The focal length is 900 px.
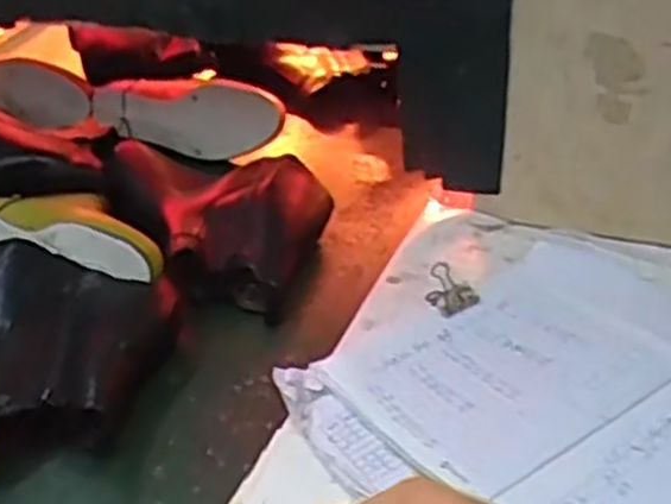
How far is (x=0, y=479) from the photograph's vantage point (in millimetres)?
620

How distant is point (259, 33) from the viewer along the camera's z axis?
0.82 meters

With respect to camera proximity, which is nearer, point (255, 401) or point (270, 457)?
point (270, 457)

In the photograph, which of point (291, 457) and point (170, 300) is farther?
point (170, 300)

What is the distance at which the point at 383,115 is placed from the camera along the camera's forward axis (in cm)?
105.8

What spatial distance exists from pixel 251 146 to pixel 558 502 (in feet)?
1.84

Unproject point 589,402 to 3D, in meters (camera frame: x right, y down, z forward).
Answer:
(0.165, 0.097, 0.592)

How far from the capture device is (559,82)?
0.70 metres

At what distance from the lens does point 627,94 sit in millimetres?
694

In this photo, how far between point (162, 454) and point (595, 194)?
0.40m

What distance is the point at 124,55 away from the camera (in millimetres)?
1117

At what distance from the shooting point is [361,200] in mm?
899

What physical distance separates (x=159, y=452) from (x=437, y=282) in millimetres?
242

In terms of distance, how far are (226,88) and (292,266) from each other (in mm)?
275

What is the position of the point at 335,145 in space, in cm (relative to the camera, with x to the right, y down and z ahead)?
(0.0, -11.7, 99.3)

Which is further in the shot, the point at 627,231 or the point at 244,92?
the point at 244,92

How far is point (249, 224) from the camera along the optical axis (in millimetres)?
793

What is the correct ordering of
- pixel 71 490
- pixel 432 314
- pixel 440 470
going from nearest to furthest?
pixel 440 470 → pixel 71 490 → pixel 432 314

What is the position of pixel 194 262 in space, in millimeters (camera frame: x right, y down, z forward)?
(-120, 9, 761)

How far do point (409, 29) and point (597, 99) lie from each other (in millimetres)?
156

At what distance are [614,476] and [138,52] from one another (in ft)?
2.59

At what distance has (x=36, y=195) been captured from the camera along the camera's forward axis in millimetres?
864

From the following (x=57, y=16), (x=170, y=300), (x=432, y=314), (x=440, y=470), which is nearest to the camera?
(x=440, y=470)
